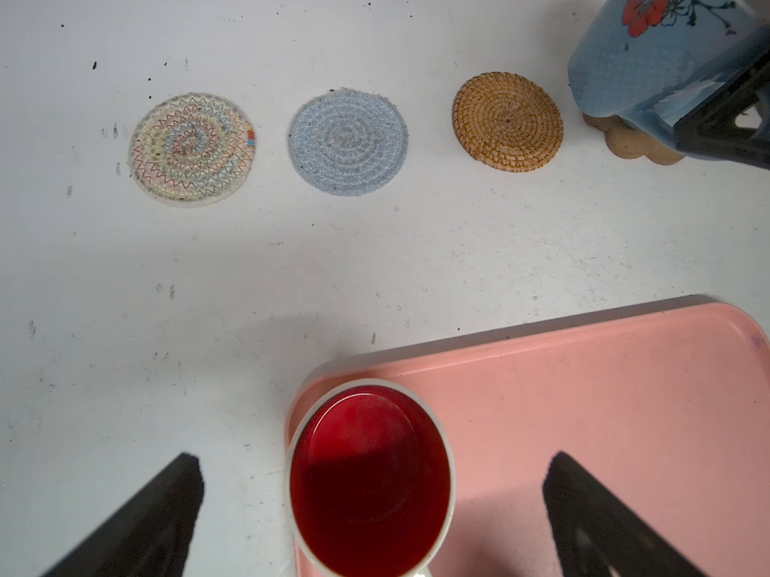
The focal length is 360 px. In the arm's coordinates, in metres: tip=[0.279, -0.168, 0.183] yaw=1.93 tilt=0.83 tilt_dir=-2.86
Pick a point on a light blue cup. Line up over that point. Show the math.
Light blue cup: at (673, 36)
Spot straight below the gripper: (348, 431)
Error right in the picture ≈ 0.153 m
Error up in the picture ≈ 0.177 m
Picture right, in the arm's axes = (cos(yaw), sin(yaw)) = (cos(1.93), sin(1.93)) = (-0.352, 0.936)
Picture up, in the arm's axes = (-sin(yaw), cos(yaw)) = (-0.936, -0.352)
Move = error right × picture right + error up × picture up = 0.153 × (-0.352, 0.936) + 0.177 × (-0.936, -0.352) = (-0.220, 0.081) m
Goal = tip + move = (0.279, -0.168) + (-0.220, 0.081) = (0.059, -0.087) m
Distance to move = √((-0.220)² + 0.081²) = 0.234 m
Lined up to begin with (within 0.02 m)? 0.234 ≥ 0.02, so no
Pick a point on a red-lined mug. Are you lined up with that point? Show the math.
Red-lined mug: at (370, 460)
Spot straight below the gripper: (348, 431)
Error right in the picture ≈ 0.015 m
Error up in the picture ≈ -0.016 m
Picture right, in the arm's axes = (cos(yaw), sin(yaw)) = (cos(1.93), sin(1.93)) = (-0.352, 0.936)
Picture up, in the arm's axes = (-sin(yaw), cos(yaw)) = (-0.936, -0.352)
Move = error right × picture right + error up × picture up = 0.015 × (-0.352, 0.936) + (-0.016) × (-0.936, -0.352) = (0.010, 0.020) m
Goal = tip + move = (0.279, -0.168) + (0.010, 0.020) = (0.289, -0.148) m
Distance to move = √(0.010² + 0.020²) = 0.022 m
Lined up (within 0.02 m)? 0.022 ≥ 0.02, so no
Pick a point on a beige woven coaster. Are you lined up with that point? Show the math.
Beige woven coaster: at (509, 130)
Spot straight below the gripper: (348, 431)
Error right in the picture ≈ 0.148 m
Error up in the picture ≈ 0.247 m
Picture right, in the arm's axes = (cos(yaw), sin(yaw)) = (cos(1.93), sin(1.93)) = (-0.352, 0.936)
Picture up, in the arm's axes = (-sin(yaw), cos(yaw)) = (-0.936, -0.352)
Move = error right × picture right + error up × picture up = 0.148 × (-0.352, 0.936) + 0.247 × (-0.936, -0.352) = (-0.283, 0.052) m
Goal = tip + move = (0.279, -0.168) + (-0.283, 0.052) = (-0.004, -0.116) m
Distance to move = √((-0.283)² + 0.052²) = 0.288 m
Lined up (within 0.02 m)? 0.288 ≥ 0.02, so no
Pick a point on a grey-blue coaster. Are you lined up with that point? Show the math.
Grey-blue coaster: at (349, 132)
Spot straight below the gripper: (348, 431)
Error right in the picture ≈ -0.005 m
Error up in the picture ≈ 0.234 m
Picture right, in the arm's axes = (cos(yaw), sin(yaw)) = (cos(1.93), sin(1.93)) = (-0.352, 0.936)
Picture up, in the arm's axes = (-sin(yaw), cos(yaw)) = (-0.936, -0.352)
Move = error right × picture right + error up × picture up = -0.005 × (-0.352, 0.936) + 0.234 × (-0.936, -0.352) = (-0.217, -0.087) m
Goal = tip + move = (0.279, -0.168) + (-0.217, -0.087) = (0.062, -0.255) m
Distance to move = √((-0.217)² + (-0.087)²) = 0.234 m
Lined up (within 0.02 m)? 0.234 ≥ 0.02, so no
